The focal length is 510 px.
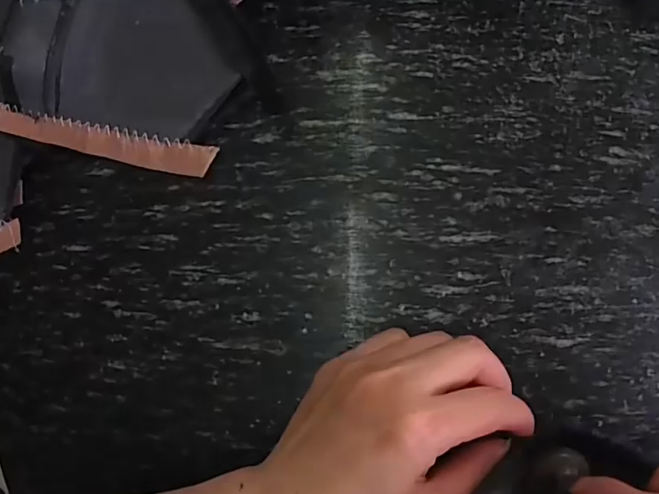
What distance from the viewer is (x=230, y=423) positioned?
249 mm

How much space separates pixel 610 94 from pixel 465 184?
95 mm

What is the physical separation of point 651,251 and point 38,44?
0.353 meters

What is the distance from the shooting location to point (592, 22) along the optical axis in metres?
0.236

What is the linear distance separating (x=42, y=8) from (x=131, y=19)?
0.060 metres

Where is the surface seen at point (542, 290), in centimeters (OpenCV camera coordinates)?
(10.1, 2.0, 22.6)

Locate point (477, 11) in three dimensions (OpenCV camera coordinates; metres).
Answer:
(0.075, -0.131, 0.249)

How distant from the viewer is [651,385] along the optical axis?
0.209 m

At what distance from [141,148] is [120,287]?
0.077 metres

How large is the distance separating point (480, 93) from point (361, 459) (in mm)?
184

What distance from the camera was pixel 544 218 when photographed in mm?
229

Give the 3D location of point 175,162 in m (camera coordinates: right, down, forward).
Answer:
(-0.084, -0.045, 0.262)

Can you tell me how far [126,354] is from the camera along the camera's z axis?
0.265 m

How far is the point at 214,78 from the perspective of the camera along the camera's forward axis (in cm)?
25.0

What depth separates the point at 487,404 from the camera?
0.176 m

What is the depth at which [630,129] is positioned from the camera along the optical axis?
0.738ft

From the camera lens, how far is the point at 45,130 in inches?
10.50
